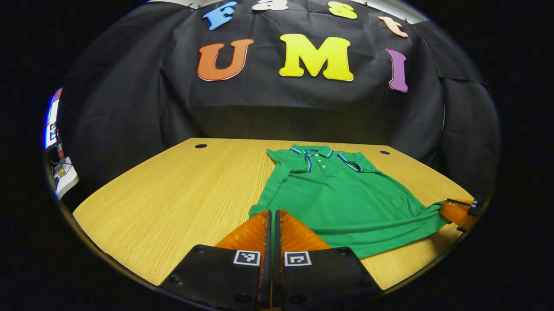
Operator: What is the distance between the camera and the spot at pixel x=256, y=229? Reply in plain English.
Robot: Relative to the camera, the spot at pixel x=256, y=229 sits at a depth of 9.6 cm.
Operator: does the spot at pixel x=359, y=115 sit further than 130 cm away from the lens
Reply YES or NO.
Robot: NO
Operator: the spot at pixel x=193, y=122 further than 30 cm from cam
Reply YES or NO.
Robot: YES
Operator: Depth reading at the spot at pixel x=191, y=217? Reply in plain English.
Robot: The camera depth at the spot at pixel x=191, y=217 is 17.9 cm.
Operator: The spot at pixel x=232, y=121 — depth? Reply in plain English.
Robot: The photo places the spot at pixel x=232, y=121 at a depth of 60.5 cm.
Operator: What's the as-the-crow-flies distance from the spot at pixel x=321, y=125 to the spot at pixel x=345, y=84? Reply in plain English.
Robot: A straight line from the spot at pixel x=321, y=125 to the spot at pixel x=345, y=84 would be 27.4 cm long.
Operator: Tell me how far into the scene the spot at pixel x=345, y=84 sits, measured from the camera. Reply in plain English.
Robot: The distance from the camera to the spot at pixel x=345, y=84 is 50.7 cm.
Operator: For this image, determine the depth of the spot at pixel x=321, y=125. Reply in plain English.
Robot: The estimated depth of the spot at pixel x=321, y=125 from the camera is 59.0 cm.
